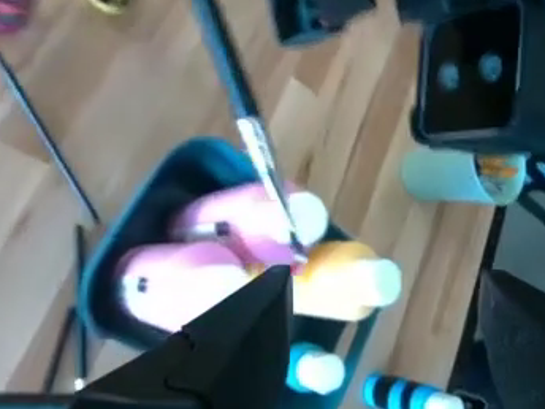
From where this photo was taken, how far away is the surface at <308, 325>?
17 inches.
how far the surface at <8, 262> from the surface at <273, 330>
13 inches.
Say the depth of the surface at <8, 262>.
14 inches.
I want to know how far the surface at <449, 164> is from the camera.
18 inches.
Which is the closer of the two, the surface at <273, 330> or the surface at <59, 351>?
The surface at <273, 330>.
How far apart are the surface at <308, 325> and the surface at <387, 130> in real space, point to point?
9 inches.
